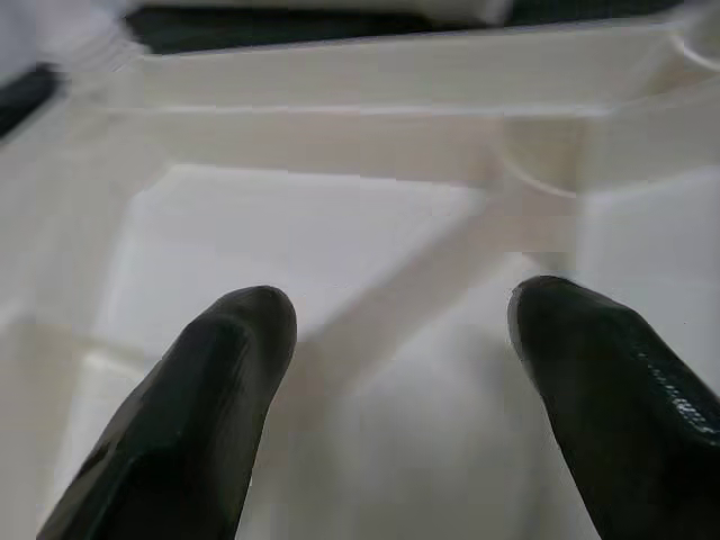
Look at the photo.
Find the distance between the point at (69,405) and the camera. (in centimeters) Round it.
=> It's roughly 16 centimeters from the lens.
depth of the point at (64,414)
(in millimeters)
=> About 156 millimeters from the camera.
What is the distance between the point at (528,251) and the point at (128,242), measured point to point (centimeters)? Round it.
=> roughly 17 centimeters
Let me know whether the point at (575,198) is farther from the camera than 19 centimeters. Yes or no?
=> No.
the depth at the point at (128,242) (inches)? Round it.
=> Somewhere near 8 inches.
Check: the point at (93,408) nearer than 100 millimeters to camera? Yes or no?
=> No.
